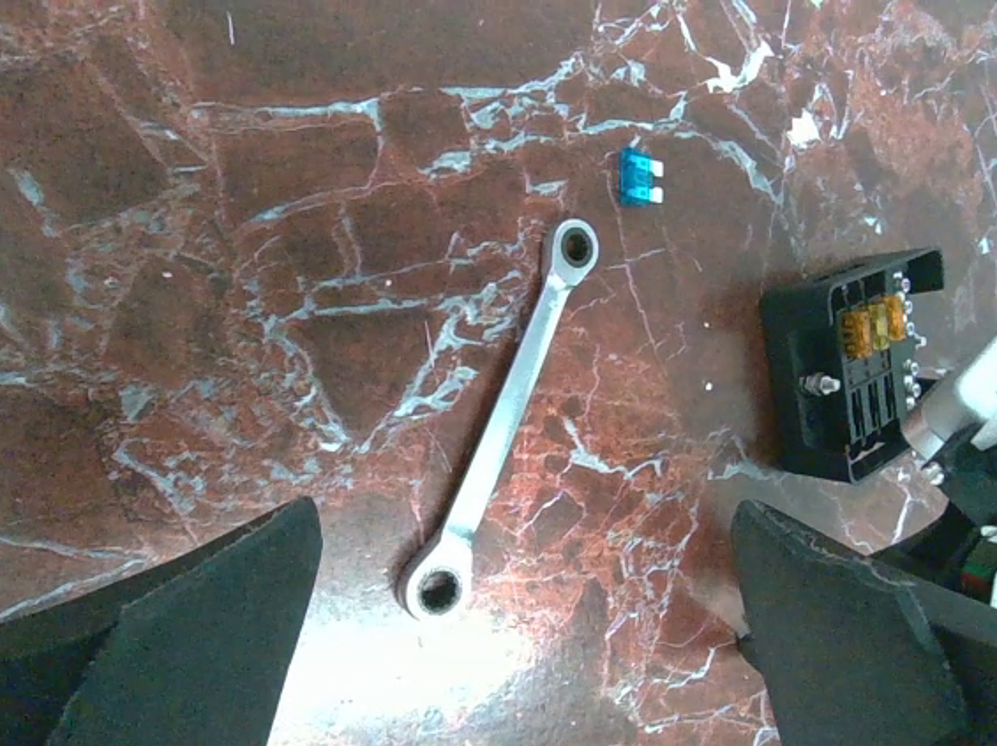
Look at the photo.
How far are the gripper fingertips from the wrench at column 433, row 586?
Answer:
74 mm
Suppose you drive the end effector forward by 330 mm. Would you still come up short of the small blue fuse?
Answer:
no
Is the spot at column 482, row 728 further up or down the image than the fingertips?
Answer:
down
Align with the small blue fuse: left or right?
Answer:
right
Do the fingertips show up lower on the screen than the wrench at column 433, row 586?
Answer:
no
